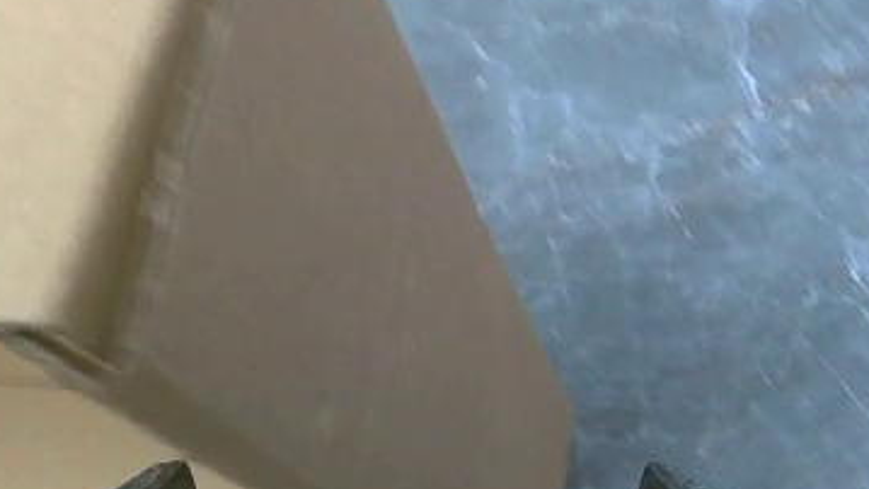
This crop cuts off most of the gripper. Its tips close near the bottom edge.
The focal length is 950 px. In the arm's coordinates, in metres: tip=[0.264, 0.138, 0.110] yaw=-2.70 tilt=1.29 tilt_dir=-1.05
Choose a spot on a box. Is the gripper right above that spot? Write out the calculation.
Box: at (47, 107)
Where the gripper would land: (414, 485)
Offset right in the picture ≈ -0.008 m
Offset up in the picture ≈ 0.011 m
Picture right, in the arm's axes = (cos(yaw), sin(yaw)) = (cos(-2.70), sin(-2.70)) = (-0.904, -0.427)
Picture up, in the arm's axes = (-sin(yaw), cos(yaw)) = (0.427, -0.904)
Move = offset right · picture right + offset up · picture up = -0.008 · (-0.904, -0.427) + 0.011 · (0.427, -0.904) = (0.012, -0.007) m
Target = tip + move = (0.264, 0.138) + (0.012, -0.007) = (0.276, 0.131) m
Distance to move = √(0.012² + (-0.007)²) = 0.014 m
Lined up (within 0.02 m)? 0.014 < 0.02, so yes
